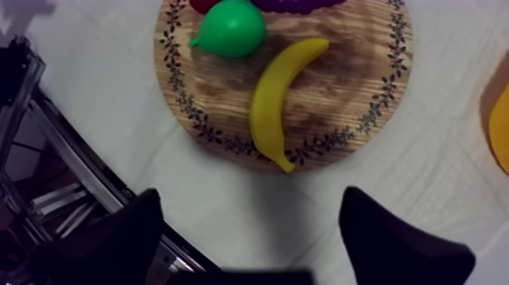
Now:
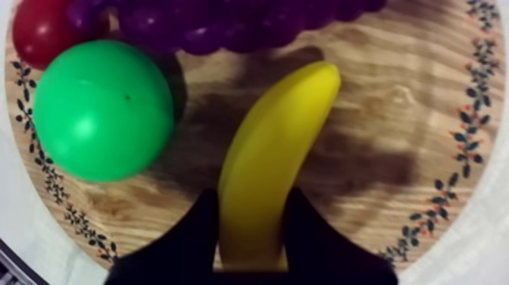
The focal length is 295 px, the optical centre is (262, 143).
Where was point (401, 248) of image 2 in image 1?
[371, 117]
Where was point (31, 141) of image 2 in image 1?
[167, 54]
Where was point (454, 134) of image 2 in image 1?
[387, 55]
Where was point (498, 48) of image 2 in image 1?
[405, 17]
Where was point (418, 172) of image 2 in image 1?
[373, 72]
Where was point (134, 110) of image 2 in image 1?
[257, 19]
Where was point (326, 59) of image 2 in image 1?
[325, 23]
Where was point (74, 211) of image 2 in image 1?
[185, 95]
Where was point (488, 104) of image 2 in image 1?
[403, 41]
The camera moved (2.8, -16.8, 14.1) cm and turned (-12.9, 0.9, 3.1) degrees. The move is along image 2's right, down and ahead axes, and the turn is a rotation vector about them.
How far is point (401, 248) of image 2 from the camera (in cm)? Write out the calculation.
Match in image 1: (371, 117)
Lens distortion: too large to triangulate
Estimated depth ≈ 15.7 cm
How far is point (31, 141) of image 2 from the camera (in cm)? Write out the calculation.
Match in image 1: (167, 54)
Lens distortion: too large to triangulate
Estimated depth ≈ 15.1 cm
